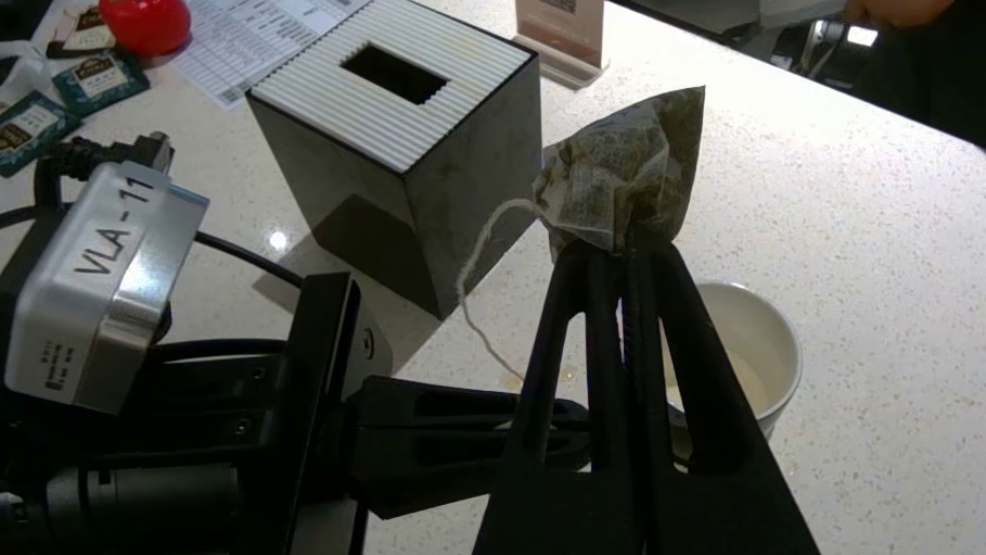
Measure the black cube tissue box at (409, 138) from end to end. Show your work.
True size ~ 16.6 cm
Opposite edges: (288, 61), (506, 200)
Size in the image = sqrt((506 - 288)**2 + (200 - 61)**2) = 259 px
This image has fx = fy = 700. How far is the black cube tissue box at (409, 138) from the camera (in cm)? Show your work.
Distance from the camera = focal length * true size / size in the image = 700 * 16.6 / 259 = 44.9 cm
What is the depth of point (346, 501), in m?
0.211
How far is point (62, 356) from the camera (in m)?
0.168
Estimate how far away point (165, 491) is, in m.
0.194
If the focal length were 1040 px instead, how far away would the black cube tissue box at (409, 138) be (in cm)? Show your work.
Distance from the camera = focal length * true size / size in the image = 1040 * 16.6 / 259 = 66.7 cm
